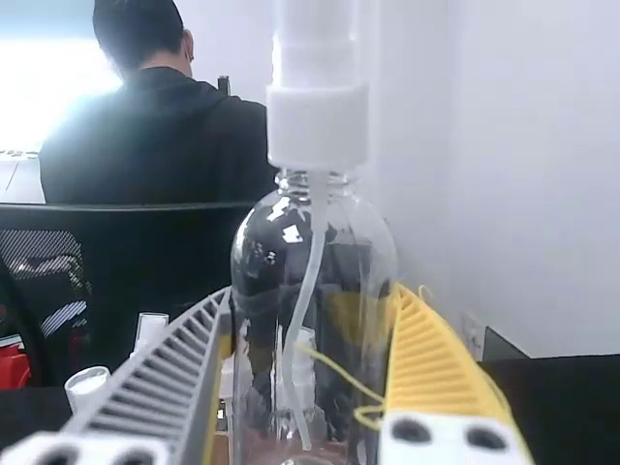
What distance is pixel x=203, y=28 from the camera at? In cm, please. about 200.8 cm
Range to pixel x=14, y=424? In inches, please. about 16.9 in
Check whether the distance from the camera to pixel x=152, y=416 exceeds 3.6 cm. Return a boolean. true
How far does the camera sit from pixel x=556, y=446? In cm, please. about 40.6 cm
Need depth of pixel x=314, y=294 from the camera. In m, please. about 0.104 m
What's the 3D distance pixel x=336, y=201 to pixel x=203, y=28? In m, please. about 2.147 m
